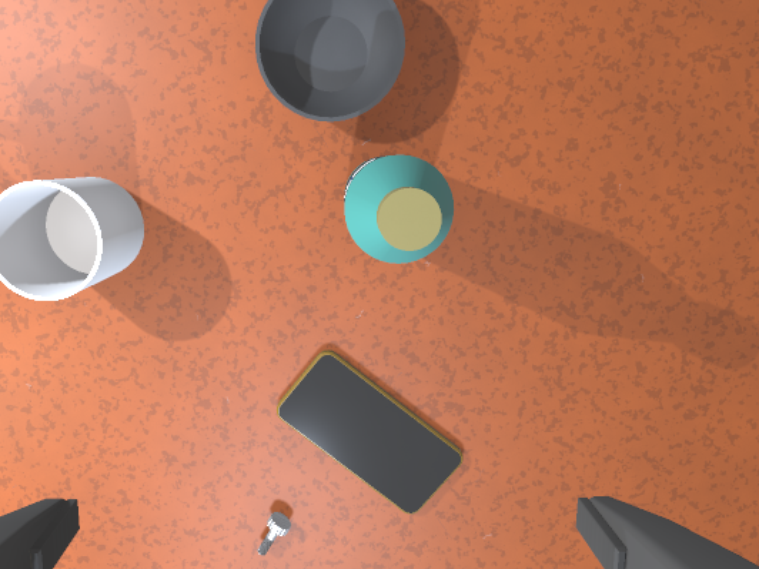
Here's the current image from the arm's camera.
[request] What's the hand-relative offset to the bottle? Round it.
[reply] 3 centimetres right, 5 centimetres up, 16 centimetres forward
[request] Which way, and how far, should the hand shift sideways to be centered on the phone? Round it.
[reply] 3 centimetres right
[request] Find: distance between gripper tips and the mug. Round it.
[reply] 40 centimetres
